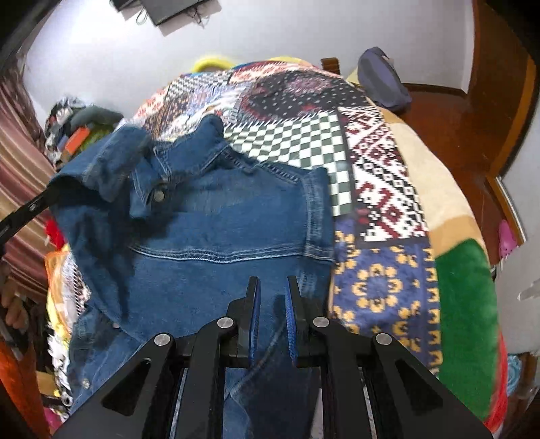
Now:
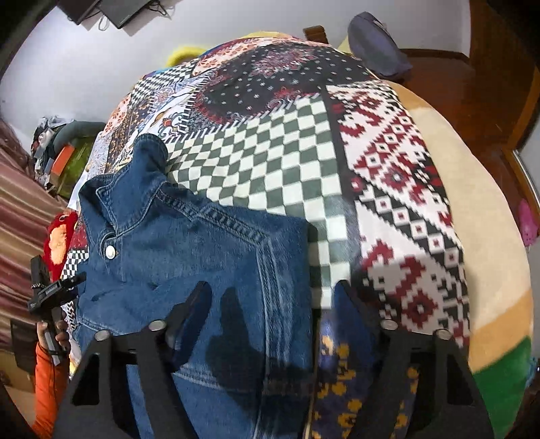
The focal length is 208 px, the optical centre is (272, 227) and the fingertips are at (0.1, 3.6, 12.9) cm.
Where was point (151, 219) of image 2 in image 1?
[210, 170]
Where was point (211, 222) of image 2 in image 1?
[266, 169]
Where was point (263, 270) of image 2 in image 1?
[302, 194]
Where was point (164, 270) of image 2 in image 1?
[218, 203]
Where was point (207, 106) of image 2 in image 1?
[252, 107]
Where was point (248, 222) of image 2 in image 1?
[290, 171]
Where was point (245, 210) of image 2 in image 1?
[288, 165]
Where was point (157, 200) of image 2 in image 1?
[222, 155]
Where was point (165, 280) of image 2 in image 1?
[220, 208]
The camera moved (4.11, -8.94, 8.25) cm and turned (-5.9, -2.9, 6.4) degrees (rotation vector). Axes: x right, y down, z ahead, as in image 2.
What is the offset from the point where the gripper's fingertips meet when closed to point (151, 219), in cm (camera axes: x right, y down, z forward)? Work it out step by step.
In image 1: (210, 170)
Lens distortion: large, but it mostly cancels out here
With the camera's turn undone = (210, 170) rotated by (5.9, 2.9, -6.4) degrees = (212, 154)
Parallax in y = 154 - 219 = -65 px
Pixels from centre = 154 - 227 = -73 px
Depth = (focal length * move down - pixels from centre * move ahead) / parallax = (208 * (-8.94) - (-73) * 8.25) / (-65) = (-1859.52 - (-602.25)) / (-65) = -1257.27 / (-65) = 19.3 cm
Right of the camera: about -12.7 cm
Down from the camera: about -0.9 cm
Offset = (right, down, depth) - fingertips = (-12.7, -0.9, 19.3) - (0.1, 3.6, 12.9) = (-12.8, -4.5, 6.4) cm
Between the fingers? no
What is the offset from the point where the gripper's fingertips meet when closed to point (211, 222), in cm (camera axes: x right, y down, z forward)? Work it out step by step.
In image 1: (266, 169)
Lens distortion: small
With the camera's turn undone = (266, 169) rotated by (5.9, 2.9, -6.4) degrees = (269, 146)
Parallax in y = 146 - 222 = -76 px
Pixels from centre = 146 - 227 = -81 px
Depth = (focal length * move down - pixels from centre * move ahead) / parallax = (208 * (-8.94) - (-81) * 8.25) / (-76) = (-1859.52 - (-668.25)) / (-76) = -1191.27 / (-76) = 15.7 cm
Right of the camera: about -4.8 cm
Down from the camera: about -0.4 cm
Offset = (right, down, depth) - fingertips = (-4.8, -0.4, 15.7) - (0.1, 3.6, 12.9) = (-4.9, -4.0, 2.8) cm
Between the fingers? no
